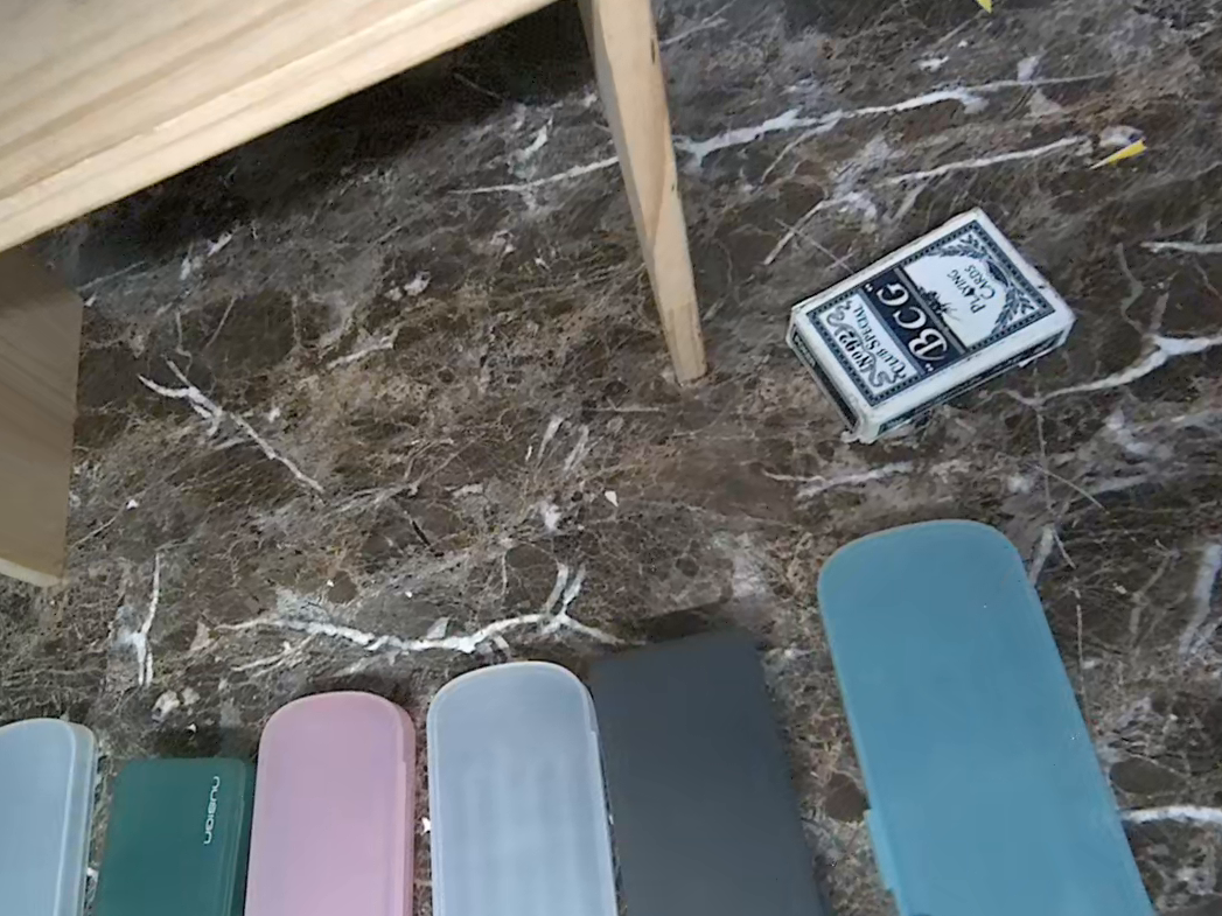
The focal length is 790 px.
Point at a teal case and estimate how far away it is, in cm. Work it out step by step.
Pixel: (1004, 859)
Endpoints: (897, 900), (1120, 819)
Apparent span = sqrt((1120 - 897)^2 + (900 - 819)^2) = 237 px
True span: about 7.7 cm
Depth = focal length * true span / apparent span = 790 * 7.7 / 237 = 25.7 cm
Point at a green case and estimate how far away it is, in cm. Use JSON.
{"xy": [172, 873], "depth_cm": 35.8}
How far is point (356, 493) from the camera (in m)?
0.423
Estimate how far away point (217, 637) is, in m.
0.421
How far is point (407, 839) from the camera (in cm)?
34.5
